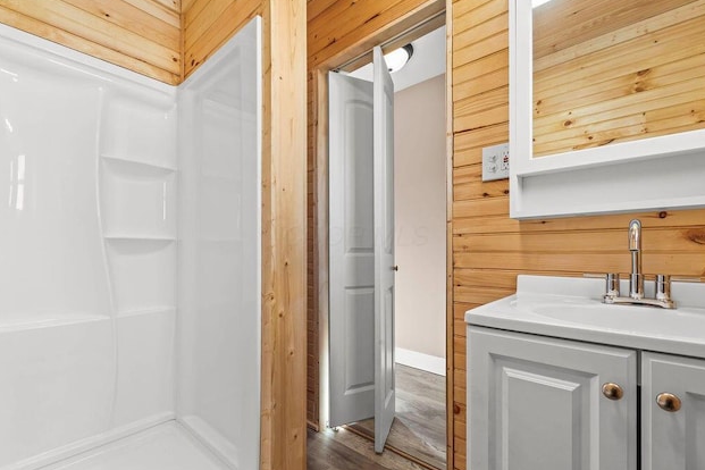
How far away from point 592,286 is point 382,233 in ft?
3.21

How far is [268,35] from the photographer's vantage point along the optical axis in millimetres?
1262

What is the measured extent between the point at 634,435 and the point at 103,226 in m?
2.03

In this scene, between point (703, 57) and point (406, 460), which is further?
point (406, 460)

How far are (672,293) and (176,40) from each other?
2511 mm

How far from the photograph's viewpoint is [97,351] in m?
1.57

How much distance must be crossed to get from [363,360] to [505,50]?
176 cm

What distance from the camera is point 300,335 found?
1.34 meters

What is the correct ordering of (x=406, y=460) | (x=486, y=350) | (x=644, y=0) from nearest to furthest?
1. (x=486, y=350)
2. (x=644, y=0)
3. (x=406, y=460)

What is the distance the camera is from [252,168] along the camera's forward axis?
1.31 meters

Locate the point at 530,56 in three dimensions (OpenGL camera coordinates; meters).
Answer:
(0.61, 0.61, -1.14)

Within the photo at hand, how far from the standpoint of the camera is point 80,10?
5.24ft

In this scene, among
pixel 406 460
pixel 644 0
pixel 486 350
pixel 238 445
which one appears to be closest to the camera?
pixel 486 350

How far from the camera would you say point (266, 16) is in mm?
1274

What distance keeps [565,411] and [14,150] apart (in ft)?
6.85

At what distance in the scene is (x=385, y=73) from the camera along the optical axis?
1.84 meters

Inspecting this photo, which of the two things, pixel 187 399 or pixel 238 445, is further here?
pixel 187 399

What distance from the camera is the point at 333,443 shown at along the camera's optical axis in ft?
5.95

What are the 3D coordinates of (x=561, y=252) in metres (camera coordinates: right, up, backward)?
(0.70, -0.06, -1.11)

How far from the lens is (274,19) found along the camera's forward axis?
4.13 feet

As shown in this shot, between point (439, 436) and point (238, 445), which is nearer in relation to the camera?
point (238, 445)

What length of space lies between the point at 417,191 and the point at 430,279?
2.59 ft

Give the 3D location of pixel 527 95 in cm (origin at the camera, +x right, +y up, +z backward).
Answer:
(60, 48, -114)
